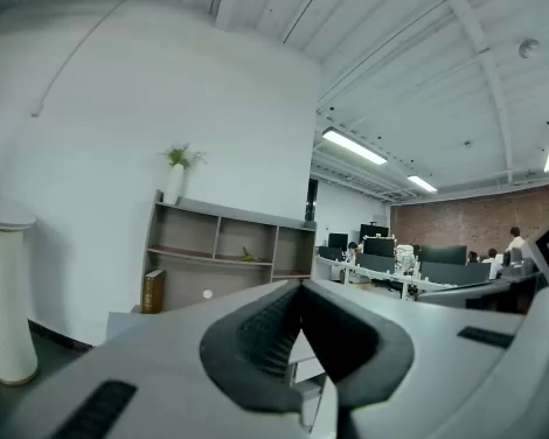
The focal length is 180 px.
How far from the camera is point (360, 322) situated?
0.065 m

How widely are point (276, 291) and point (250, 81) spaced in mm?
1392

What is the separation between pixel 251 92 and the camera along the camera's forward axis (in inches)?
40.67

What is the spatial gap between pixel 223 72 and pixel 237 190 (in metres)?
0.847

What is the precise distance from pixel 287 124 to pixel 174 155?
0.784m

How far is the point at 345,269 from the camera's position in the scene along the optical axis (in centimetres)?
318.8

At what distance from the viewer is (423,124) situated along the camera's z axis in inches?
66.90

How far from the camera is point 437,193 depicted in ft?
11.725

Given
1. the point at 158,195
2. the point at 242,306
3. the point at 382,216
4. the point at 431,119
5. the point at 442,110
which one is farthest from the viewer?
the point at 382,216

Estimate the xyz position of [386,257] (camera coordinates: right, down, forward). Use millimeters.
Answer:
(1678, 633, 2379)

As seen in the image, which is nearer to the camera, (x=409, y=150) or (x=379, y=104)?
(x=379, y=104)

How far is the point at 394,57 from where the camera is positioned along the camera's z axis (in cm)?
98.1

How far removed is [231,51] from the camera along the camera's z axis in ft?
3.153

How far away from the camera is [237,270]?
100.5cm

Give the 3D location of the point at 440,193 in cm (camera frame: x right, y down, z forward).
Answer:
(446.1, -55.5, 348.4)

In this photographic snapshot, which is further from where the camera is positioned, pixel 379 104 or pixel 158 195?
pixel 379 104

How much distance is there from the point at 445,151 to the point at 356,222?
2.853 metres

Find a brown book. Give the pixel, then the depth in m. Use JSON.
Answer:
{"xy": [153, 292], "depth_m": 0.706}
